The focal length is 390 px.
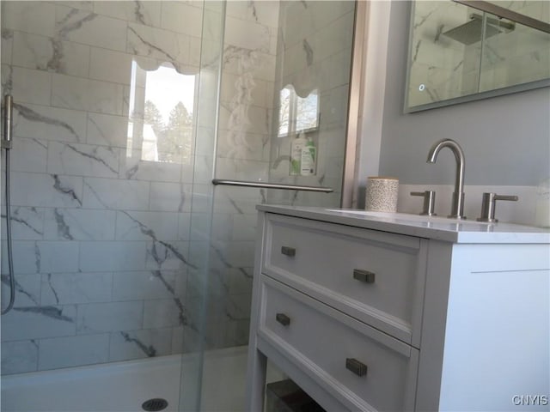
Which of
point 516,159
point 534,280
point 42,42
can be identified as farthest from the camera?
point 42,42

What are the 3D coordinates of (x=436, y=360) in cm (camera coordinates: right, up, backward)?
(27, -26, -66)

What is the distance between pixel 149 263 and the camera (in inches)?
87.2

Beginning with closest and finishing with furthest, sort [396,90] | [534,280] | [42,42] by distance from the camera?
1. [534,280]
2. [396,90]
3. [42,42]

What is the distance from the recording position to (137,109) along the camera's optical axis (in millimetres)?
2121

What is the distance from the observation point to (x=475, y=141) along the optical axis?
1267 millimetres

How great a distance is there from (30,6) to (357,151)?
1.71 m

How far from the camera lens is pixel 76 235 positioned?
2051 mm

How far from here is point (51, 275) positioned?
2.02 metres

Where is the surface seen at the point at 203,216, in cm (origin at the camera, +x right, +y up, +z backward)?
(-30, -5, -165)

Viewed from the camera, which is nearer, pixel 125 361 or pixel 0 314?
pixel 0 314

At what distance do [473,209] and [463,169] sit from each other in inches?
5.4

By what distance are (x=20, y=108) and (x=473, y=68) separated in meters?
1.99

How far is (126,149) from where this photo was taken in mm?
2115

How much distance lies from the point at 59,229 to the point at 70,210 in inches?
4.4

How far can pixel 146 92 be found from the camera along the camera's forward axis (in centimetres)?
214

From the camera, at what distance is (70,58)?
199 centimetres

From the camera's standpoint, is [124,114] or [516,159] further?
[124,114]

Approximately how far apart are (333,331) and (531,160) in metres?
0.74

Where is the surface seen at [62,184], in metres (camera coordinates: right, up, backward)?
(-1.09, 0.11, -2.01)

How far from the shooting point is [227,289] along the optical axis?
182cm

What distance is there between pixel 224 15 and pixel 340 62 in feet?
1.84
